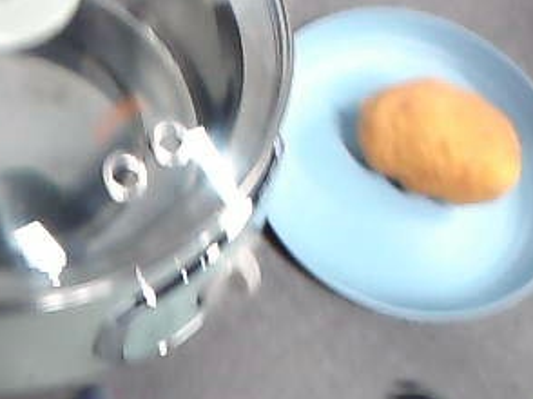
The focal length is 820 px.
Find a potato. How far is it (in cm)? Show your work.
Location: (432, 135)
Opposite edges: (359, 115), (520, 164)
Size in the image = sqrt((520 - 359)**2 + (164 - 115)**2) = 168 px
Actual size ~ 9.3 cm
Depth = focal length * actual size / size in the image = 820 * 9.3 / 168 = 45.4 cm
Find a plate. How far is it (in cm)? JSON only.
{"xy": [410, 256], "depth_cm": 46.2}
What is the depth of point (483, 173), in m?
0.45
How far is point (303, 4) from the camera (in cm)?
52.2
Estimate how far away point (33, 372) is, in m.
0.34
